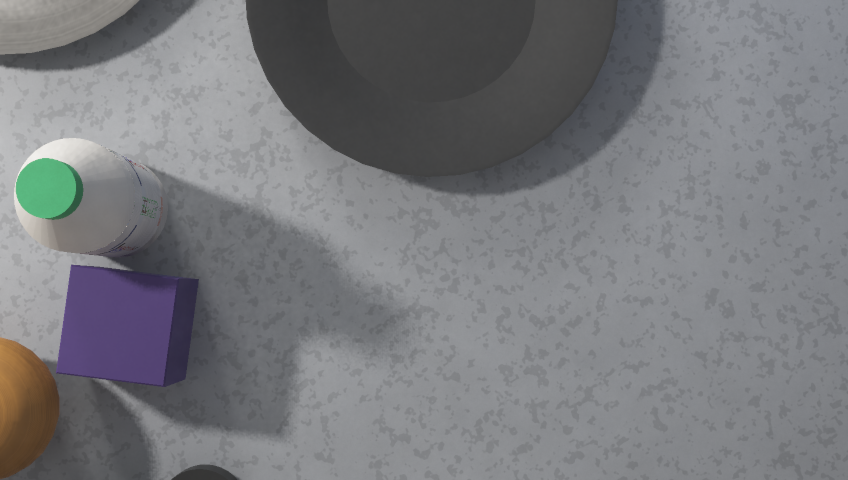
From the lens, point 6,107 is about 29.3in away.
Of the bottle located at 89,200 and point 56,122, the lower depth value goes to the bottle located at 89,200.
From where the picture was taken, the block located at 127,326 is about 26.6in away.
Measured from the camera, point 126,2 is 28.5in away.
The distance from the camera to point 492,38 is 29.2in.
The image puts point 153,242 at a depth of 29.1in.
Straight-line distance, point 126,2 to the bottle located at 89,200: 6.4in.
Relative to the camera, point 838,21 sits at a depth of 29.4in.
